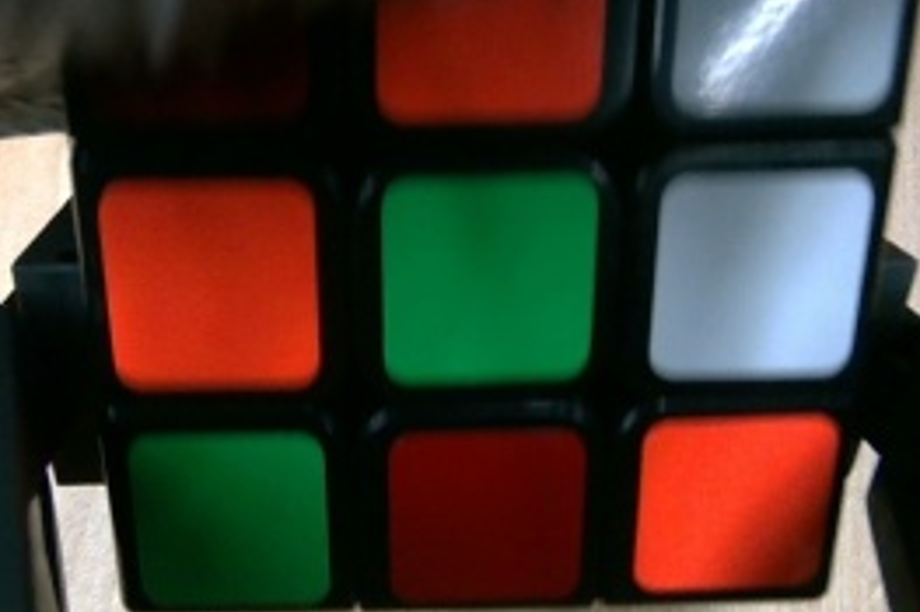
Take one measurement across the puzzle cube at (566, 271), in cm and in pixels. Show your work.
Physical span ≈ 6.7 cm
Edges: (92, 297), (871, 255)
Span in pixels = √((871 − 92)² + (297 − 255)²) = 780 px
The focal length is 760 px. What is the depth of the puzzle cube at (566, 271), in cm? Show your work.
Depth = focal length × physical span / span in pixels = 760 × 6.7 / 780 = 6.5 cm
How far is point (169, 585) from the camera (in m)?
0.074
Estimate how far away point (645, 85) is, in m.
0.061
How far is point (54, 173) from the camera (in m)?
0.173
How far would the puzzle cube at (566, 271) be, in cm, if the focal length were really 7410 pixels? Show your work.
Depth = focal length × physical span / span in pixels = 7410 × 6.7 / 780 = 63.6 cm
